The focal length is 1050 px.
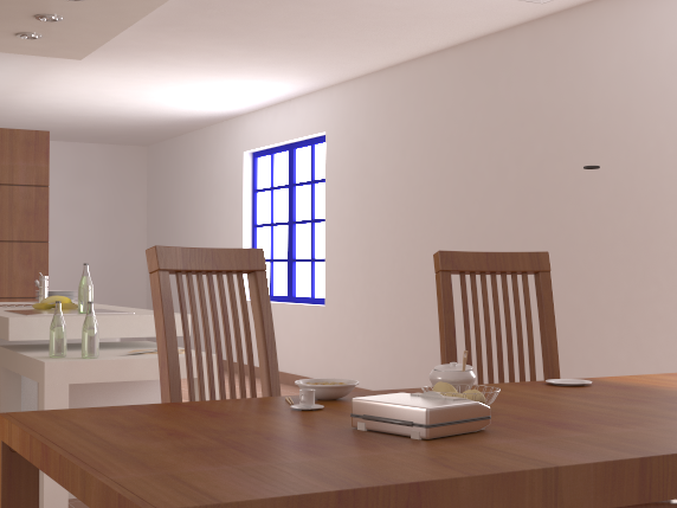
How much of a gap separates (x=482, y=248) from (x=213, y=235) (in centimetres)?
467

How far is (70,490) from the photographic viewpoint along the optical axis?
4.83 ft

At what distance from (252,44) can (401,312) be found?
85.0 inches

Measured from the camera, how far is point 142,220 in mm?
12751

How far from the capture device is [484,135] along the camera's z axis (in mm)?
6691

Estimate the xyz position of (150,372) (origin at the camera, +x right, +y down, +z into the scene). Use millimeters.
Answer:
(-766, 483, 4284)

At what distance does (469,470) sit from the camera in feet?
4.65

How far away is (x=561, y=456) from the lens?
60.1 inches

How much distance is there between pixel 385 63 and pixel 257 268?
17.3 feet

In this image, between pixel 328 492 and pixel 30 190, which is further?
pixel 30 190

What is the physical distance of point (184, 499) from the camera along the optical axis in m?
1.23

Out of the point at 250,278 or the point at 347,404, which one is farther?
the point at 250,278

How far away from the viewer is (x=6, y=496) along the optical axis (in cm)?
193

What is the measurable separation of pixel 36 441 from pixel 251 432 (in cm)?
34

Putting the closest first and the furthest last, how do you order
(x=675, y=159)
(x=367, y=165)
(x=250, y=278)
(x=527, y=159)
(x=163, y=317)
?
(x=163, y=317)
(x=250, y=278)
(x=675, y=159)
(x=527, y=159)
(x=367, y=165)

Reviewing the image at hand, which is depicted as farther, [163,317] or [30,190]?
[30,190]

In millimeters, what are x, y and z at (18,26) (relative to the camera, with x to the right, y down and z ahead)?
(-1787, -1268, 5862)

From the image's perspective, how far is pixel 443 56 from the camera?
712 cm

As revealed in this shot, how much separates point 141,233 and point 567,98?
25.3ft

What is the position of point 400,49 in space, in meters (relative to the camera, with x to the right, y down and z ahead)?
(0.42, -1.38, 7.09)

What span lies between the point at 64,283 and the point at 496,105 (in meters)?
7.20

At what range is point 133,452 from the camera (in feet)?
5.07

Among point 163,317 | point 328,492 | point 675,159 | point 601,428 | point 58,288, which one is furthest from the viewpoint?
point 58,288
